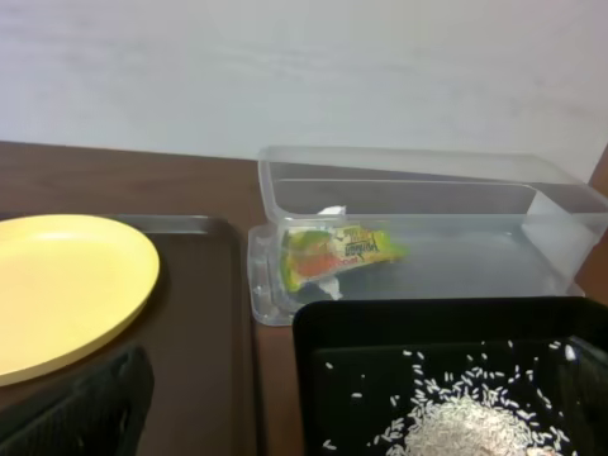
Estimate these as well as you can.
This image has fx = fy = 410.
Query: how far are the fingertips from the black tray seen at <190, 328>? In millimeters, please. Just the number.
Result: 250
Query: Measure the sideways offset of the yellow plate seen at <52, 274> from the jaws. In millimeters, please. Just the number. Count left as positive.
Result: 243
Query: Along the approach axis, how far is the yellow plate ahead of the jaws? In millimeters, please. Just the number.
Result: 215
